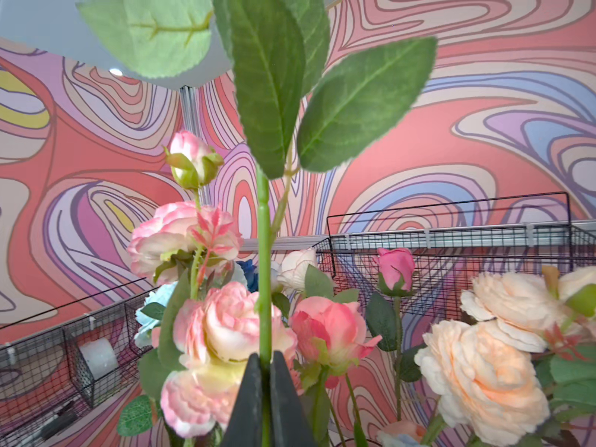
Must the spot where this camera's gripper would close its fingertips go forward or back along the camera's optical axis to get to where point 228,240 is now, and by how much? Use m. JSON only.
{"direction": "forward", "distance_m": 0.066}

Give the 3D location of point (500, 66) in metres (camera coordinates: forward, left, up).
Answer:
(0.473, -0.331, 0.247)

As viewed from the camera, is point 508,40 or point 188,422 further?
point 508,40

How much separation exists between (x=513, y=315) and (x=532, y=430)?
67 millimetres

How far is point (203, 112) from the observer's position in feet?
2.58

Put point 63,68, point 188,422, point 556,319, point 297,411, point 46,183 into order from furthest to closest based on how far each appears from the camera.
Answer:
point 63,68 > point 46,183 > point 556,319 > point 188,422 > point 297,411

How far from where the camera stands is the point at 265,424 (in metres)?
0.07

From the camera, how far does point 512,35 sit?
46.3 centimetres

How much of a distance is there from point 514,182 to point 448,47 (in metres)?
0.25

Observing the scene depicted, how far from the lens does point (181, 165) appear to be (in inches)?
5.21

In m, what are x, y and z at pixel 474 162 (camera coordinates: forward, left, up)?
(0.503, -0.311, 0.104)

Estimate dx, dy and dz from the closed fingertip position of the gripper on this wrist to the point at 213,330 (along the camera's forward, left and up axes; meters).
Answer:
(0.028, 0.028, 0.000)

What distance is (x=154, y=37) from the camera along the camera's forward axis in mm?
78

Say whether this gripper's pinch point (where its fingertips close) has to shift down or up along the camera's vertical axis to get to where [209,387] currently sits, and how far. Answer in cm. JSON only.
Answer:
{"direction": "down", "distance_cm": 2.4}

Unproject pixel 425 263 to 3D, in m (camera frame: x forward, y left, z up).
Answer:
(0.555, -0.254, -0.076)

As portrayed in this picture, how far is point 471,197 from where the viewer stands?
510mm

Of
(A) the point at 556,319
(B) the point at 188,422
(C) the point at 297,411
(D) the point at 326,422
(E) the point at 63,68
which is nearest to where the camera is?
(C) the point at 297,411

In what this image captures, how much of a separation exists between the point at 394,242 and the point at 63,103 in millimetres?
778

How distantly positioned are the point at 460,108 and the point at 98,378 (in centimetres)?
79.0

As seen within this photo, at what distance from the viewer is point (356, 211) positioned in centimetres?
61.0

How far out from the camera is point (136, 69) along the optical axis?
0.08 metres

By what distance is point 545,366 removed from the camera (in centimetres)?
21.0

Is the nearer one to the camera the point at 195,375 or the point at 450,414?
the point at 195,375

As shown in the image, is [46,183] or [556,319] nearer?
[556,319]

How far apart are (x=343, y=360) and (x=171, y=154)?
0.687 ft

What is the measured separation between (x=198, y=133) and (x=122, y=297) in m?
0.52

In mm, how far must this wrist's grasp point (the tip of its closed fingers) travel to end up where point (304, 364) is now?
163
